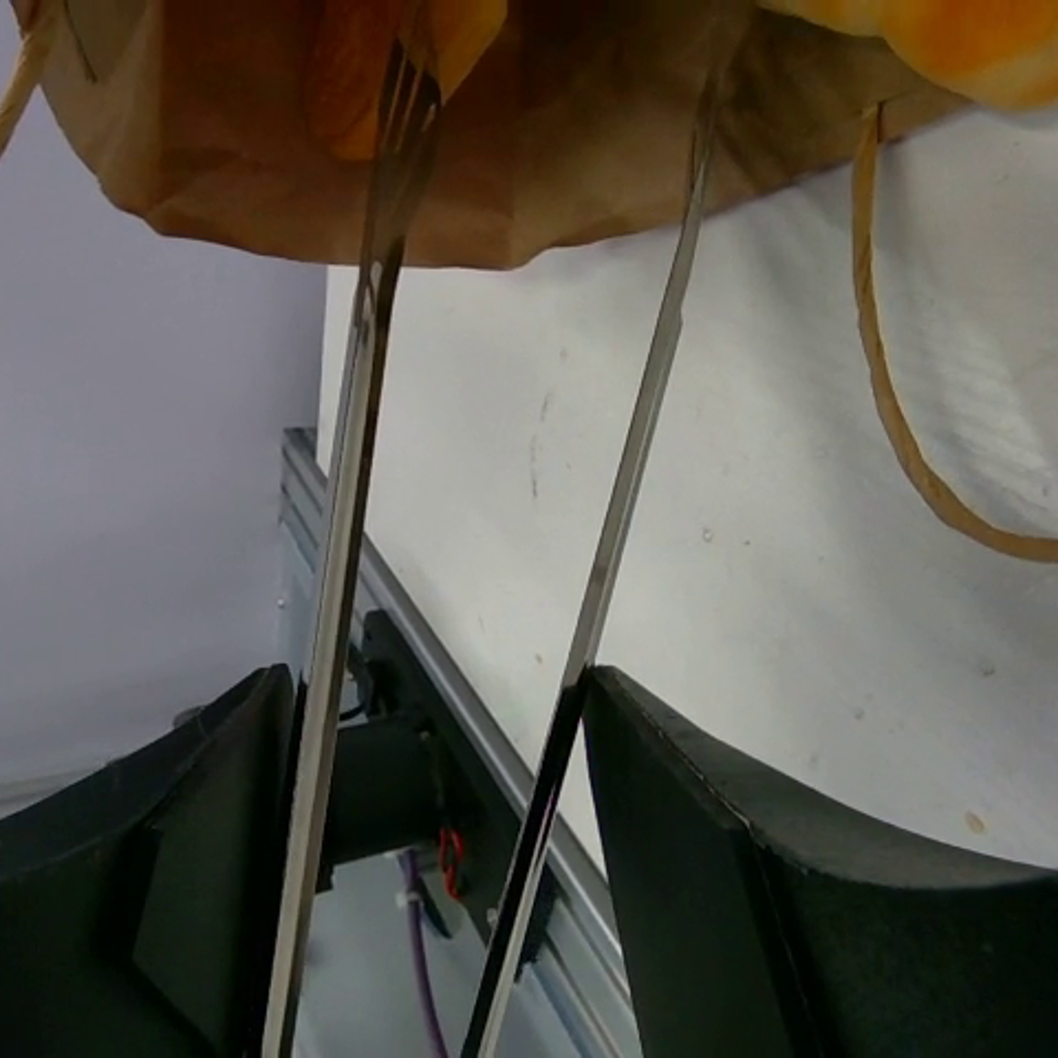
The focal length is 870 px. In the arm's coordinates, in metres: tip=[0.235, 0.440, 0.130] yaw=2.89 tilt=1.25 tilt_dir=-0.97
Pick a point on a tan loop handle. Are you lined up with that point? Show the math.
Tan loop handle: pixel (1037, 549)
Where the gripper would land if lowered vertically: (909, 580)
Error right in the image ≈ 0.027 m
Error up in the image ≈ 0.012 m
Image right, in the arm's axes = (cos(yaw), sin(yaw)) = (cos(2.89), sin(2.89)) = (-0.969, 0.249)
Image up, in the arm's axes = (-sin(yaw), cos(yaw)) = (-0.249, -0.969)
Move = error right × image right + error up × image up = 0.027 × (-0.969, 0.249) + 0.012 × (-0.249, -0.969) = (-0.029, -0.005) m
Target = tip + move = (0.235, 0.440) + (-0.029, -0.005) = (0.206, 0.435) m
Distance to move = √((-0.029)² + (-0.005)²) = 0.029 m
Lined up (within 0.02 m)? 0.029 ≥ 0.02, so no
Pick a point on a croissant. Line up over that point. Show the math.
Croissant: pixel (1003, 54)
Where the gripper would land if lowered vertically: (909, 580)
Error right in the image ≈ 0.027 m
Error up in the image ≈ 0.098 m
Image right, in the arm's axes = (cos(yaw), sin(yaw)) = (cos(2.89), sin(2.89)) = (-0.969, 0.249)
Image up, in the arm's axes = (-sin(yaw), cos(yaw)) = (-0.249, -0.969)
Move = error right × image right + error up × image up = 0.027 × (-0.969, 0.249) + 0.098 × (-0.249, -0.969) = (-0.051, -0.088) m
Target = tip + move = (0.235, 0.440) + (-0.051, -0.088) = (0.184, 0.352) m
Distance to move = √((-0.051)² + (-0.088)²) = 0.102 m
Lined up to begin with (within 0.02 m)? 0.102 ≥ 0.02, so no
